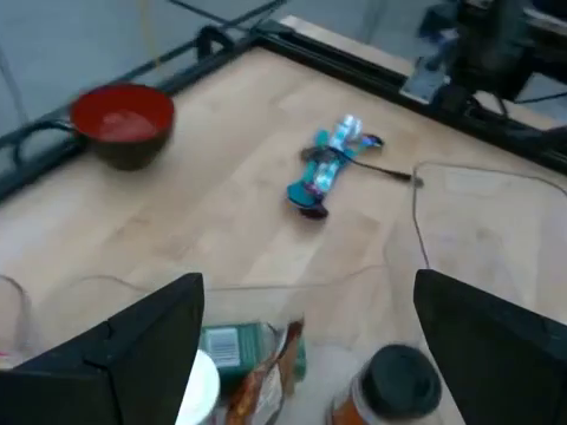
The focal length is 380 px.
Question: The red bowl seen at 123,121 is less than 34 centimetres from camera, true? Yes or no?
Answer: No

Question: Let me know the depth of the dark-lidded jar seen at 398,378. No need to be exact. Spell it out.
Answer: Twenty-three centimetres

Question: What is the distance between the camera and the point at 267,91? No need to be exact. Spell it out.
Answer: Sixty-two centimetres

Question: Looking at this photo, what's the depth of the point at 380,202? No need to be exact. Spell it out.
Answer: Forty-nine centimetres

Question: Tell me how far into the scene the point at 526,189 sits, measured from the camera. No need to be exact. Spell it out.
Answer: Fifty-six centimetres

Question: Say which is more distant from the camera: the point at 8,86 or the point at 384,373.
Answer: The point at 8,86

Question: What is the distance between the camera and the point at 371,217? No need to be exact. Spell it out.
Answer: Forty-seven centimetres

